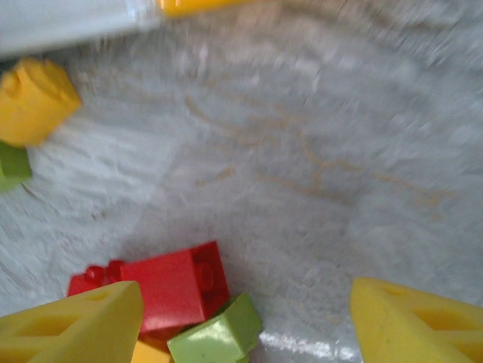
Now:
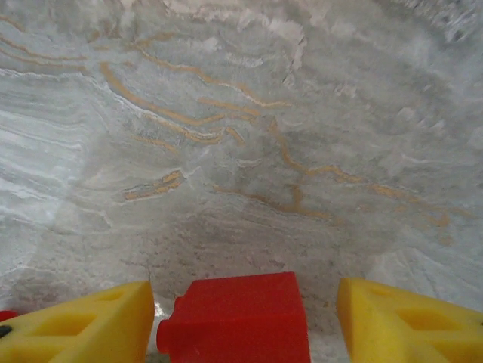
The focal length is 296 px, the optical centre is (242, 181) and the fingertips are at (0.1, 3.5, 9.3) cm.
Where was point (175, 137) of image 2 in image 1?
[230, 143]
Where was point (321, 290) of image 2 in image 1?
[335, 254]
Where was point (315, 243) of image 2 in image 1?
[330, 217]
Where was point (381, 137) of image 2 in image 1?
[379, 137]
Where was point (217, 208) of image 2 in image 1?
[258, 191]
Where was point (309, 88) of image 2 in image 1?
[323, 105]
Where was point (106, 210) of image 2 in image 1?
[184, 193]
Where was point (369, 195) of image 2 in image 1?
[371, 181]
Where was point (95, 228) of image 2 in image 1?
[176, 206]
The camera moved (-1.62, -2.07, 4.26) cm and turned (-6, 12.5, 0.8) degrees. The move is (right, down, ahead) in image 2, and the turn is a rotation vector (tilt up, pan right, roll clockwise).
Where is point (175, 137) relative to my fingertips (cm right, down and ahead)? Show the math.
Same point in image 1: (230, 143)
Lens distortion: small
With the camera's turn undone = (230, 143) rotated by (6, -12.5, -0.8) degrees = (162, 110)
Disparity in y = 110 − 137 = -27 px
Pixels from centre = 110 − 181 = -71 px
Depth = (focal length × move down − pixels from centre × move ahead) / disparity = (296 × (-2.07) − (-71) × 4.26) / (-27) = (-612.72 − (-302.46)) / (-27) = -310.26 / (-27) = 11.5 cm
Right of the camera = (x − centre x) × depth / focal length = (175 − 242) × 11.5 / 296 = -2.6 cm
Down from the camera = (y − centre y) × depth / focal length = (137 − 181) × 11.5 / 296 = -1.7 cm
Offset = (right, down, depth) − fingertips = (-2.6, -1.7, 11.5) − (0.1, 3.5, 9.3) = (-2.7, -5.2, 2.2) cm
Between the fingers? no
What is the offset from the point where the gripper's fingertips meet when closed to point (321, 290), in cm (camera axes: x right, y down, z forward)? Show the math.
Same point in image 1: (335, 254)
Lens distortion: small
With the camera's turn undone = (335, 254) rotated by (6, -12.5, -0.8) degrees = (267, 219)
Disparity in y = 219 − 290 = -71 px
Pixels from centre = 219 − 181 = 38 px
Depth = (focal length × move down − pixels from centre × move ahead) / disparity = (296 × (-2.07) − 38 × 4.26) / (-71) = (-612.72 − 161.88) / (-71) = -774.6 / (-71) = 10.9 cm
Right of the camera = (x − centre x) × depth / focal length = (321 − 242) × 10.9 / 296 = 2.9 cm
Down from the camera = (y − centre y) × depth / focal length = (290 − 181) × 10.9 / 296 = 4.0 cm
Offset = (right, down, depth) − fingertips = (2.9, 4.0, 10.9) − (0.1, 3.5, 9.3) = (2.8, 0.5, 1.6) cm
Between the fingers? maybe
